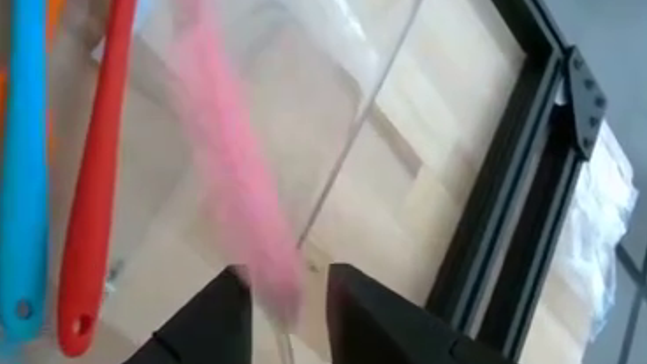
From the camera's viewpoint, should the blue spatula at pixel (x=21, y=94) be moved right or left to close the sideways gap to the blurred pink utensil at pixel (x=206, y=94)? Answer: Right.
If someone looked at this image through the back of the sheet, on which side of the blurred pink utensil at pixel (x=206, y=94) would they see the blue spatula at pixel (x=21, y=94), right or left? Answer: Right.
